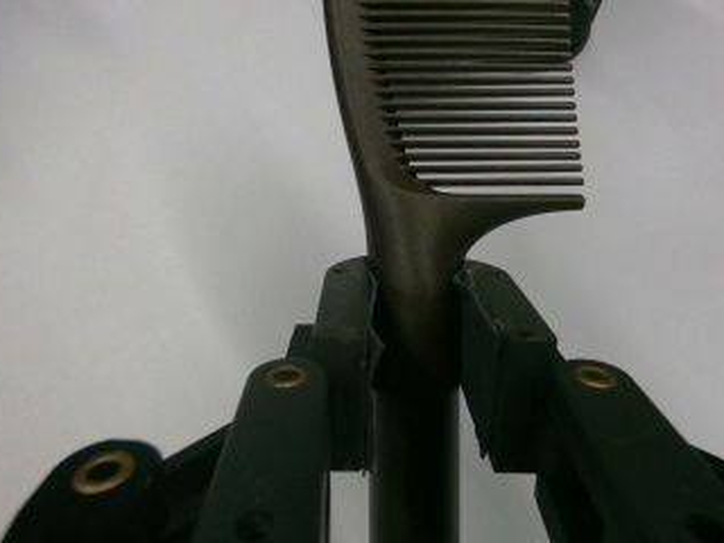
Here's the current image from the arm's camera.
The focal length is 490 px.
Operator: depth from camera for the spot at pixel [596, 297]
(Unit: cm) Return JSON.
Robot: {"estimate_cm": 18.4}
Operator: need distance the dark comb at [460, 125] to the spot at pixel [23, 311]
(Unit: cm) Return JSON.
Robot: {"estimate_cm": 17.9}
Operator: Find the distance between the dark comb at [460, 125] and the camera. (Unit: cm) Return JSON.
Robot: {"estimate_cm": 9.0}
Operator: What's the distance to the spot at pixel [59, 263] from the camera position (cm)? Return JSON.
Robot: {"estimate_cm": 19.6}
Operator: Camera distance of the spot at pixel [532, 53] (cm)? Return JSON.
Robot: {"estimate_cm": 9.1}
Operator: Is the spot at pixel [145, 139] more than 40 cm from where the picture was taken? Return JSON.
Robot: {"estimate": false}
